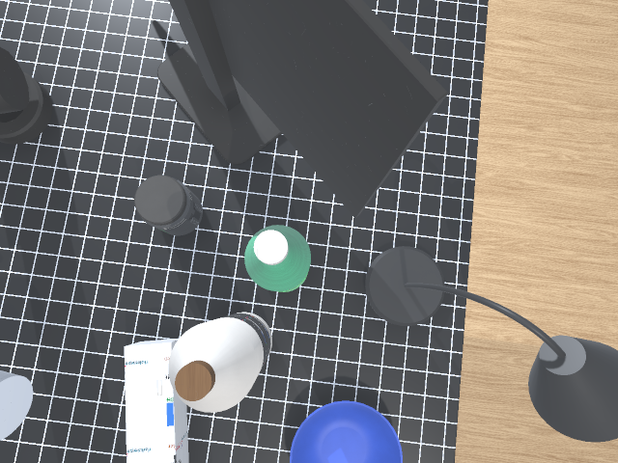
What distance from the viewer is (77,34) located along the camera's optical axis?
2.392ft

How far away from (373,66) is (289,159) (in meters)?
0.44

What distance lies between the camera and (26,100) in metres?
0.65

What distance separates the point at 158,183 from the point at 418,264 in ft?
1.30

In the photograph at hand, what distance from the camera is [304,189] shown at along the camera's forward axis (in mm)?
697

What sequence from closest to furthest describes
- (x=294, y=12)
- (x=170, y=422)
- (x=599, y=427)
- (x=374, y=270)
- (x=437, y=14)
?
(x=294, y=12) < (x=599, y=427) < (x=170, y=422) < (x=374, y=270) < (x=437, y=14)

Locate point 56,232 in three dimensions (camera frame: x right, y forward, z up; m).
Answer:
(-0.397, 0.680, -0.002)

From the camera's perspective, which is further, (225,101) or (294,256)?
(225,101)

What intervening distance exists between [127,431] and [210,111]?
19.15 inches

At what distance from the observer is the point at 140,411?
0.58m

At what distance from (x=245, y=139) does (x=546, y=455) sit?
54.10 inches

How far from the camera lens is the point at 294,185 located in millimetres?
698

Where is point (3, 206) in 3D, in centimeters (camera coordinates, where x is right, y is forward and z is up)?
(-48.3, 68.5, 3.9)

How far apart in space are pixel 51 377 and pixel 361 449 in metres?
0.47

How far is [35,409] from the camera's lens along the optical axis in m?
0.64

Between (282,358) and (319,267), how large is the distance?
149 millimetres

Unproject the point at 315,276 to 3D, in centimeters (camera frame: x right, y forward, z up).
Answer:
(1.0, 67.8, -7.0)

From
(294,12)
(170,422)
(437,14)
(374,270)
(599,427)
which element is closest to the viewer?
(294,12)

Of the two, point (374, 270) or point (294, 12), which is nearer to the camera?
point (294, 12)

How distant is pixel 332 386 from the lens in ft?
2.15

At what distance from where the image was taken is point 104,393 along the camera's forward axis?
0.65 metres

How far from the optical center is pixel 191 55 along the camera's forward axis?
71.7cm

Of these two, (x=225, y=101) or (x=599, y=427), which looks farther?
(x=225, y=101)
